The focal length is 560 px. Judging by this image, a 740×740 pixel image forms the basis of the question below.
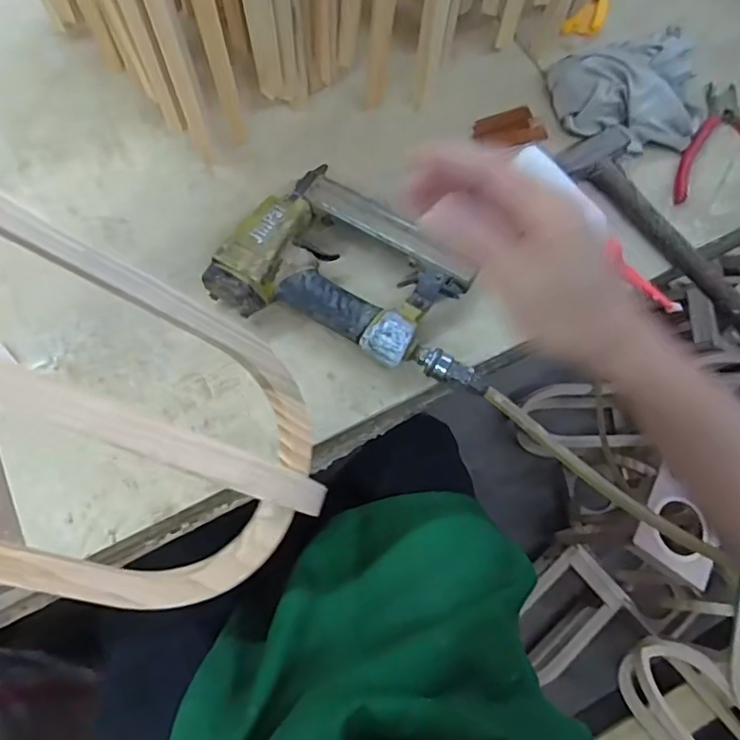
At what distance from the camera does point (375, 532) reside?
0.574 metres

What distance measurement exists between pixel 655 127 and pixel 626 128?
25 mm

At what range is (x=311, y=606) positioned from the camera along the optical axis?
0.519 meters

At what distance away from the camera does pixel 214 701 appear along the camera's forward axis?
43.8 cm

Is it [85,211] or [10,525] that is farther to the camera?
[85,211]

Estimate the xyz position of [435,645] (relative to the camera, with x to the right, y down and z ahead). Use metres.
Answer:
(0.054, 0.230, 0.474)

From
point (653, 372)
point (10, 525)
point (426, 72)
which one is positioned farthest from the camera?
point (426, 72)

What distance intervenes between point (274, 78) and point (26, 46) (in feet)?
0.980

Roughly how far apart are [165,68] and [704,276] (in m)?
0.467

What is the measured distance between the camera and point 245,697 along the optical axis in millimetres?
442

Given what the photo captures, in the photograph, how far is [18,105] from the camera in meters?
0.537

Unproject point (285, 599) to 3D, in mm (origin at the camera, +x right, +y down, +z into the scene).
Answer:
(-80, 213, 522)

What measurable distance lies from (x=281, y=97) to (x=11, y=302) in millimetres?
300

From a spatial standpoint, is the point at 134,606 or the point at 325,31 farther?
the point at 325,31

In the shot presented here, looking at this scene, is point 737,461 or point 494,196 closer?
point 494,196

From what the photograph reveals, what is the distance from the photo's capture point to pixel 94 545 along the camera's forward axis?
1.342 feet

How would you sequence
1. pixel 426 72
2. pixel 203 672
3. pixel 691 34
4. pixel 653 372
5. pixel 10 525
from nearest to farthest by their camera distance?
pixel 653 372
pixel 10 525
pixel 203 672
pixel 426 72
pixel 691 34

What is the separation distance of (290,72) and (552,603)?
3.287 feet

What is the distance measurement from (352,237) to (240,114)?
145 millimetres

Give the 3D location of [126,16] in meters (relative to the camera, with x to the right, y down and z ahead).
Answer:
(-0.175, -0.253, 0.384)

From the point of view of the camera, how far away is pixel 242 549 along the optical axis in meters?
0.320

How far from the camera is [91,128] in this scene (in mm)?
532

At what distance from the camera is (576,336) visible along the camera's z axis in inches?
10.57
